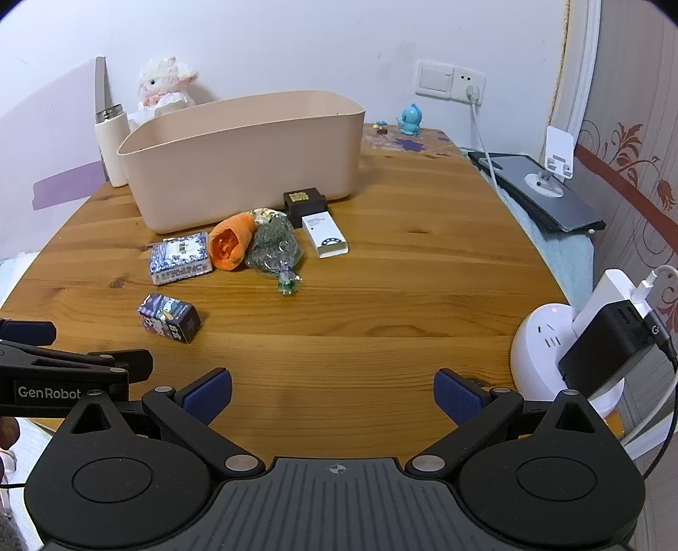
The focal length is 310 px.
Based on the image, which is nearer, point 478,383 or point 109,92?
point 478,383

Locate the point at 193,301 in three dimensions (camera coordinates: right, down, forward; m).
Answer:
(-0.133, 0.003, 0.274)

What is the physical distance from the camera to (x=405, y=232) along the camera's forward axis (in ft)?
1.16

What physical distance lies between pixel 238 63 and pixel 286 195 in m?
0.50

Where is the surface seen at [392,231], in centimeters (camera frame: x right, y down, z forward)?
(6.3, -7.6, 35.2)

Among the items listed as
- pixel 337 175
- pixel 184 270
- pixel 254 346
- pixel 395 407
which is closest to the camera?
pixel 395 407

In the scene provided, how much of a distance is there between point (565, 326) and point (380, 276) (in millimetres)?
179

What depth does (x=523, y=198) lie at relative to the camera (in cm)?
54.3

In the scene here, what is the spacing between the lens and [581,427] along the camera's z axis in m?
0.06

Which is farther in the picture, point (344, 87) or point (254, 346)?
point (344, 87)

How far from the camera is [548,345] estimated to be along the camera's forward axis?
8.01 inches

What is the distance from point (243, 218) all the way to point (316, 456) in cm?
21.2

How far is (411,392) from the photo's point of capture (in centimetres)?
21.7

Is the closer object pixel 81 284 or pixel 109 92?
pixel 81 284

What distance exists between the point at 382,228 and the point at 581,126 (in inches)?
28.91

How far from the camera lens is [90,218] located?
1.295ft

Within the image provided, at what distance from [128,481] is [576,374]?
9.35 inches

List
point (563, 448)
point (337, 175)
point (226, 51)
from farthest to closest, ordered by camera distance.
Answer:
point (226, 51)
point (337, 175)
point (563, 448)

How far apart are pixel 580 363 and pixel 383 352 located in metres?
0.15

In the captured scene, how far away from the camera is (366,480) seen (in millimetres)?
53

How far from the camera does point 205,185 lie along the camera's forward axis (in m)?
0.31

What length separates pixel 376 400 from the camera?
0.698ft

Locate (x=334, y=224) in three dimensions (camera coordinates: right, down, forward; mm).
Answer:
(-3, -78, 330)
